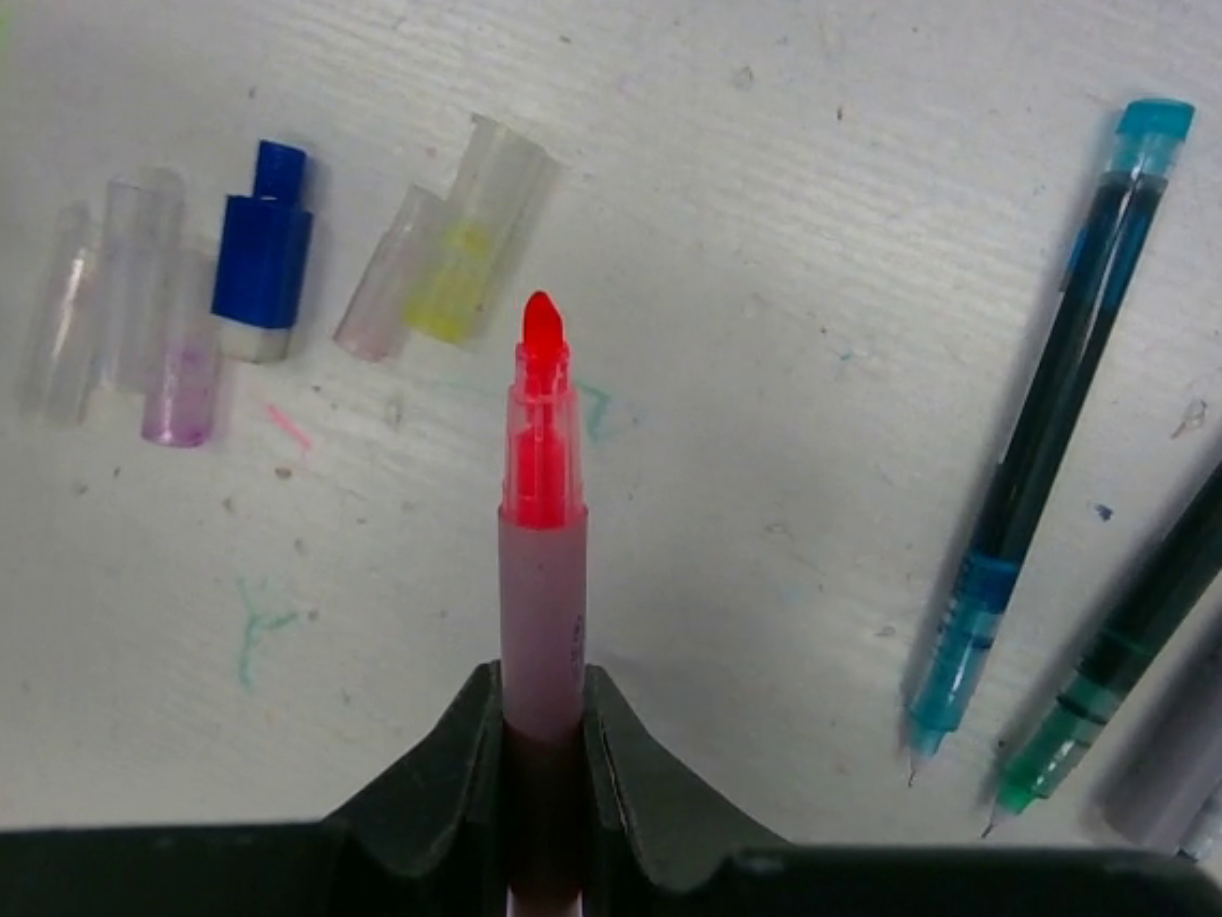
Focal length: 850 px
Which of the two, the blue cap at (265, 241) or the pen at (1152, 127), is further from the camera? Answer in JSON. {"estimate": "blue cap"}
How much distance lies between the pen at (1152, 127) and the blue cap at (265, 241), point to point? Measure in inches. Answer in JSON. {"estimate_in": 6}
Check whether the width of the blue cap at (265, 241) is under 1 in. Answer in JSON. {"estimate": true}
